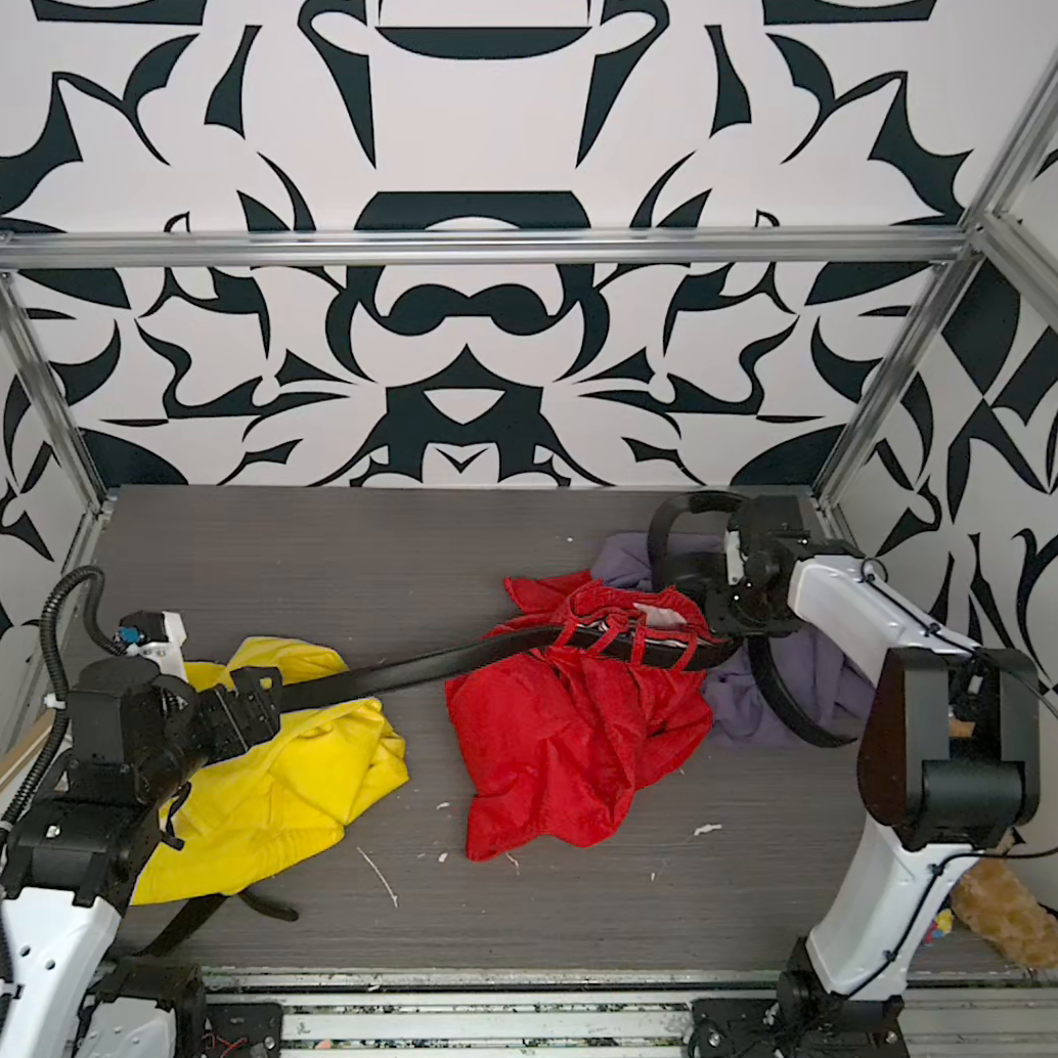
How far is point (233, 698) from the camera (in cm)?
66.3
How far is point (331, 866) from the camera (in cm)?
86.0
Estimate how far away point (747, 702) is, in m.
0.949
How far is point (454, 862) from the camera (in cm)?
87.2
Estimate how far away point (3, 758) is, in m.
0.928
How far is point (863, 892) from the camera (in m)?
0.606
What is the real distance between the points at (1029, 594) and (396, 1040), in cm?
83.4
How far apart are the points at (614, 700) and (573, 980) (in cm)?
29.6
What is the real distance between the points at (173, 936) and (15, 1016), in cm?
39.4
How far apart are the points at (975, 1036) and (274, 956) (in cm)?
70.9
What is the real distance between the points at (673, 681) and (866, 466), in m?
0.556
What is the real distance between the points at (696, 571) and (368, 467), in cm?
54.4
